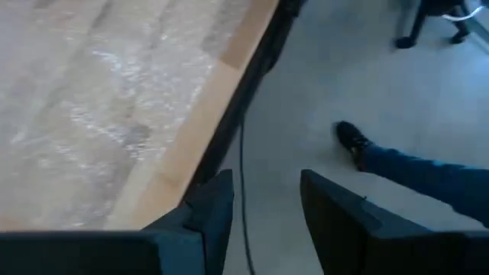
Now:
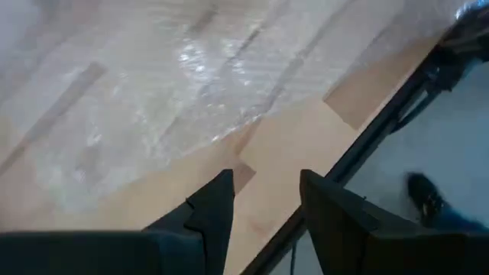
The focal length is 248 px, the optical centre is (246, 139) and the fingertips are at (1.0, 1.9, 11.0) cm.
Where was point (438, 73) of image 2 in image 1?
[291, 6]
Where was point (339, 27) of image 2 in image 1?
out of view
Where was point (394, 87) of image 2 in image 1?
[260, 30]
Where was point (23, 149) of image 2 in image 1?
out of view
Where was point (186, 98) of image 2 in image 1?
[57, 65]
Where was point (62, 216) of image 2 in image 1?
out of view
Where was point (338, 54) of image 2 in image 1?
[201, 4]
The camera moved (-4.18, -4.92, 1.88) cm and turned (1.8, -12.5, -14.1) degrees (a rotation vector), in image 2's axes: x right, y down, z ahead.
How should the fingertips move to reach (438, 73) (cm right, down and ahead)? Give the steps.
In image 1: (291, 6)
Lens distortion: small
Corrected for the turn = (291, 6) rotated by (-1.8, 12.5, 14.1) degrees = (382, 28)
Parallax in x = 382 - 438 = -56 px
Pixels from centre = 382 - 246 = 136 px
Depth = (focal length * move right - pixels from centre * move ahead) / parallax = (248 * (-4.18) - 136 * 1.88) / (-56) = (-1036.64 - 255.68) / (-56) = -1292.32 / (-56) = 23.1 cm
Right of the camera: about 18.1 cm
Down from the camera: about -6.2 cm
Offset = (right, down, depth) - fingertips = (18.1, -6.2, 23.1) - (1.0, 1.9, 11.0) = (17.1, -8.1, 12.1) cm
Between the fingers? no
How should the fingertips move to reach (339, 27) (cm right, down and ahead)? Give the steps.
In image 1: out of view, so can't triangulate
Estimated depth: about 23.4 cm
Right of the camera: about 8.9 cm
Down from the camera: about -10.7 cm
Offset = (right, down, depth) - fingertips = (8.9, -10.7, 23.4) - (1.0, 1.9, 11.0) = (7.9, -12.6, 12.4) cm
Between the fingers? no
